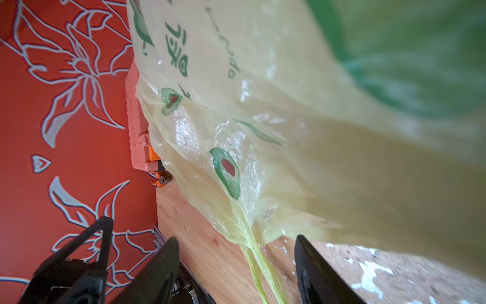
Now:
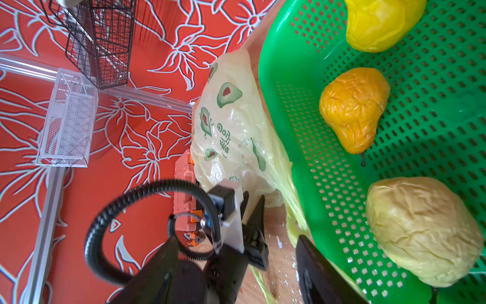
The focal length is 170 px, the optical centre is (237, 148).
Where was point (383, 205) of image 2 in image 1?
out of view
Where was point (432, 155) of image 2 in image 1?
out of view
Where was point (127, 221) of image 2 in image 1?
[61, 159]
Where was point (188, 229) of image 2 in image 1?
[147, 169]
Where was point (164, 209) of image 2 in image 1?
[116, 143]
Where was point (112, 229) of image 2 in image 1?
[37, 169]
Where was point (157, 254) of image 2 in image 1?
on the gripper
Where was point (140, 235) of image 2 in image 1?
[85, 175]
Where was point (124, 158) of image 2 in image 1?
[31, 65]
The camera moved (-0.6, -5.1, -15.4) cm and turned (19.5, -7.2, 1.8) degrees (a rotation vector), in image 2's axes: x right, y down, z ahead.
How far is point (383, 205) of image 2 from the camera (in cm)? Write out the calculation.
Same point in image 1: out of view, so can't triangulate
Depth by eye ≈ 14.8 cm
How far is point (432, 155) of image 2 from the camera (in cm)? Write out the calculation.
Same point in image 1: out of view, so can't triangulate
Depth by eye ≈ 17.0 cm
